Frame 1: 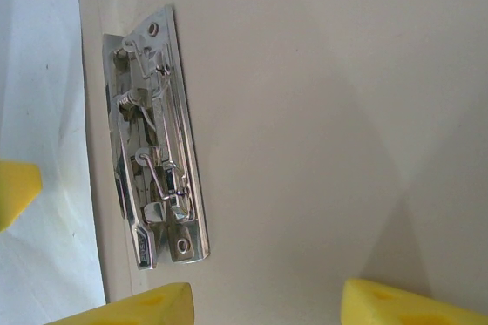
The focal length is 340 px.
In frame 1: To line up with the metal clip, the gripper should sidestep left.
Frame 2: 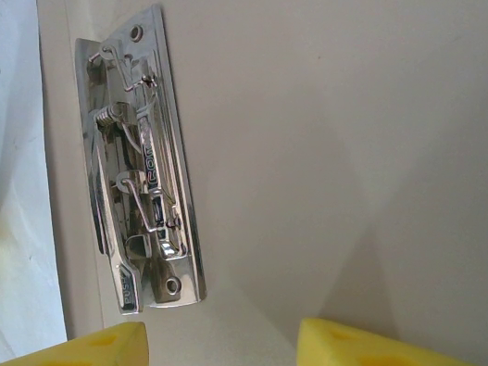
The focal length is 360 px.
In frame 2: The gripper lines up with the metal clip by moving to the left.
